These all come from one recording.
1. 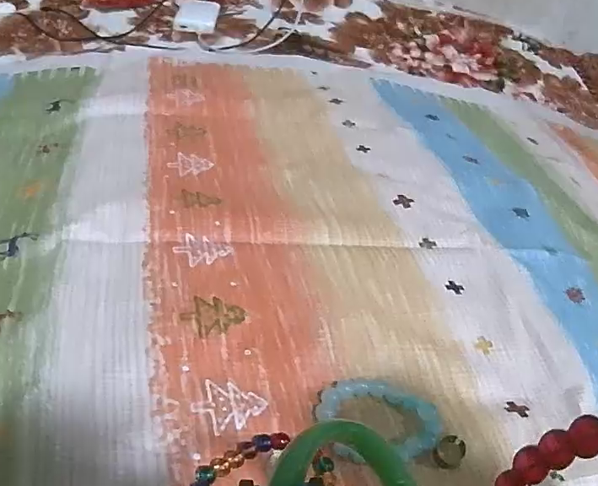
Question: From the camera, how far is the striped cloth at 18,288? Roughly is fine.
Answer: 31 cm

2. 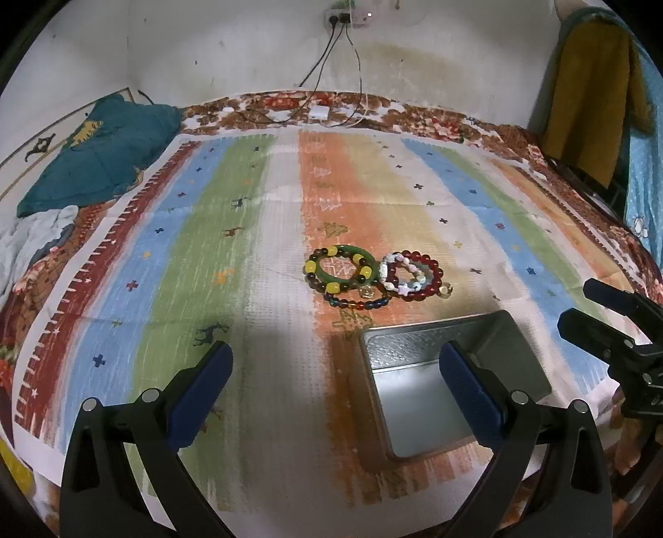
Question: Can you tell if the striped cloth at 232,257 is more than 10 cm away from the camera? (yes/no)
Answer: Yes

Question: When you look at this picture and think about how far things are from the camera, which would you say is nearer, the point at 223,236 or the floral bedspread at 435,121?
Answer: The point at 223,236

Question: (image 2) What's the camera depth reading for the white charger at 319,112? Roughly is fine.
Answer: 80 cm

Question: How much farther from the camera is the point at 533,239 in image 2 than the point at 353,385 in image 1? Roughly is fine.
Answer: 11 cm

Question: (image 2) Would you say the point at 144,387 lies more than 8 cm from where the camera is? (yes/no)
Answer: Yes

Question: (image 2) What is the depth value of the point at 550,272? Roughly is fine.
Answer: 34 cm

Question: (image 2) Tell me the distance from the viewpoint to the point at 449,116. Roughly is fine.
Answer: 91 cm

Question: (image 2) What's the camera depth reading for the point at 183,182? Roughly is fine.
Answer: 44 cm

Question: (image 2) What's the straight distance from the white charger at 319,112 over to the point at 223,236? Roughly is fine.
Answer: 73 cm

